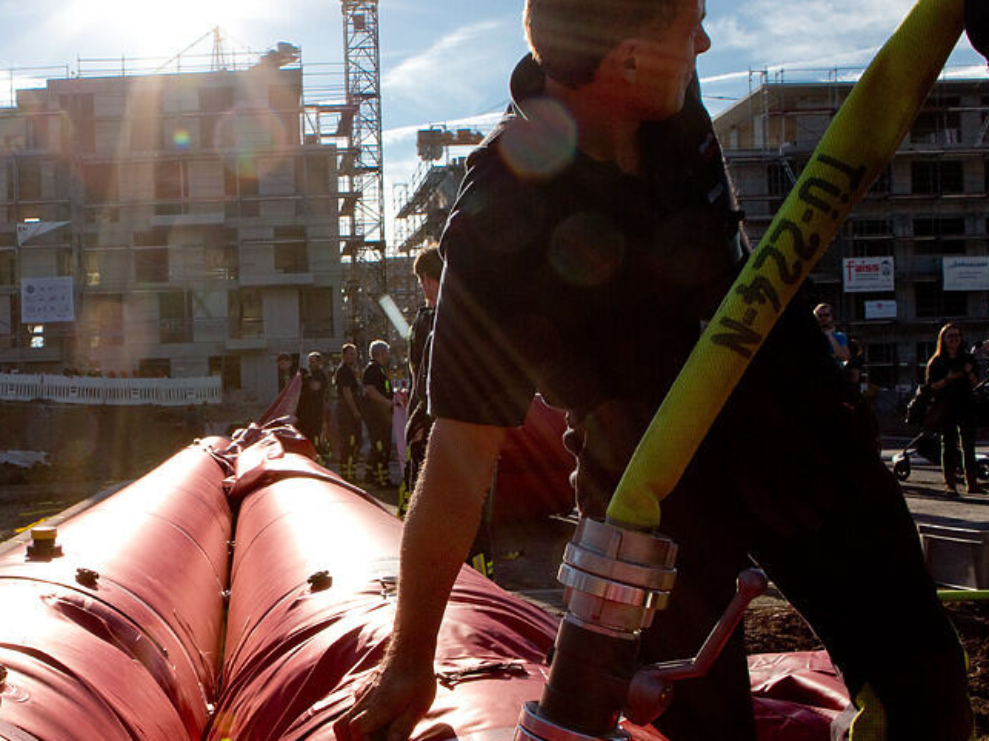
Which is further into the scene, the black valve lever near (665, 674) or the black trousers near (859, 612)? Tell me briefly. The black trousers is the more distant one.
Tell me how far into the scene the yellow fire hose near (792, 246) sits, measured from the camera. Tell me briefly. Close to 108.0 centimeters.
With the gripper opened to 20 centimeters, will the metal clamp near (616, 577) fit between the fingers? yes
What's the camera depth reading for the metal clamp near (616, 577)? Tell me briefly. Maybe 105.5 centimeters.
